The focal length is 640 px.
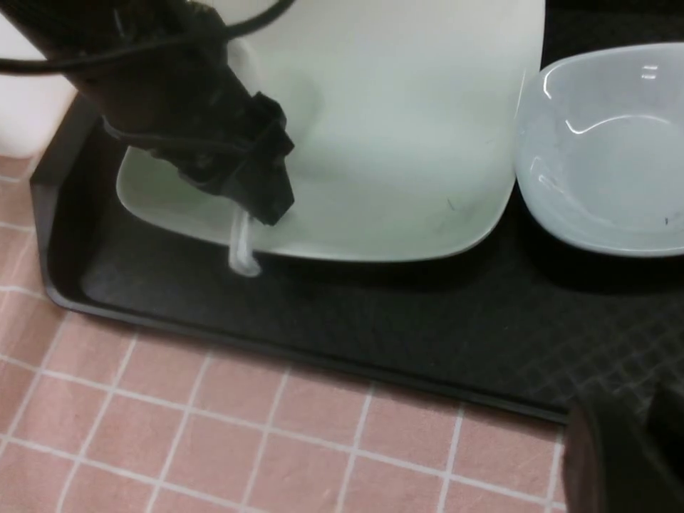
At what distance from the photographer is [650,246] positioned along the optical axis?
30.5cm

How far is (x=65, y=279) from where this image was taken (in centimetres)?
40.8

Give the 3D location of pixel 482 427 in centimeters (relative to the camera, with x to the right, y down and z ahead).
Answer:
(7.0, 8.6, 31.8)

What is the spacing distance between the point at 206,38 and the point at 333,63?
168 millimetres

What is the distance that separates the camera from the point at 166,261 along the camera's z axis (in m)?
0.401

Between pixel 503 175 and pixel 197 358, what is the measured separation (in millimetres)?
199

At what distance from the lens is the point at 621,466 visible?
0.083 metres

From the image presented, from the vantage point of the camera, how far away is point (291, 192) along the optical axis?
1.208 feet

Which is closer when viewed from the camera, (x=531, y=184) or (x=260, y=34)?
(x=531, y=184)

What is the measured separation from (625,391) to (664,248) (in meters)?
0.072

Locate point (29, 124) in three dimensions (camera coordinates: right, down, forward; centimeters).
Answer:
(-20.4, -8.6, 44.6)

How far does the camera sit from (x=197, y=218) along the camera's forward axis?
0.386 m

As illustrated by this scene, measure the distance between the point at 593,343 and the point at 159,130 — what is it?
230mm

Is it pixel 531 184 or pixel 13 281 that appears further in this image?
pixel 13 281

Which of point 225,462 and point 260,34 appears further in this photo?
point 260,34

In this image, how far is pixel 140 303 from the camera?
39.4cm

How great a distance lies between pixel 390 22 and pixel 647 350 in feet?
0.863

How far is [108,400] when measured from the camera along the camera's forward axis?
375 millimetres

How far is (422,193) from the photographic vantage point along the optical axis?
1.220 ft

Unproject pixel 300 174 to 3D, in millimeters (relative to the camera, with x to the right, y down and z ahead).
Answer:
(-25, -50, 401)

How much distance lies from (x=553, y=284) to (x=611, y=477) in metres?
0.267
